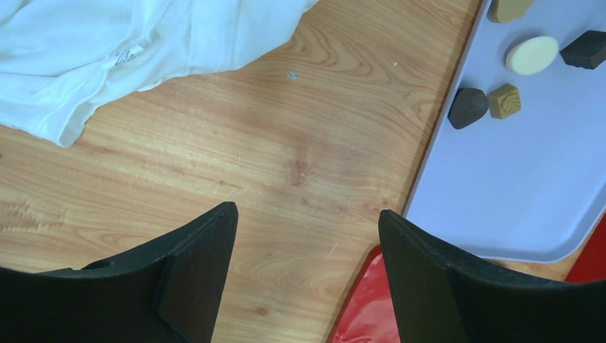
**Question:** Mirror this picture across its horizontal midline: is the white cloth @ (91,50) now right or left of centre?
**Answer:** left

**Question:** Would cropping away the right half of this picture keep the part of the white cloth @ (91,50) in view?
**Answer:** yes

